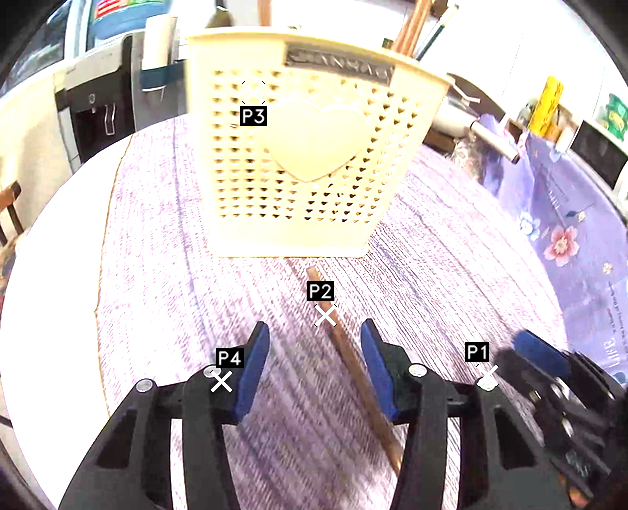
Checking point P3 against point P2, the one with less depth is point P3.
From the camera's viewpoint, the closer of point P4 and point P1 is point P4.
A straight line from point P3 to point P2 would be 0.14 meters long.
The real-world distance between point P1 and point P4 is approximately 0.20 meters.
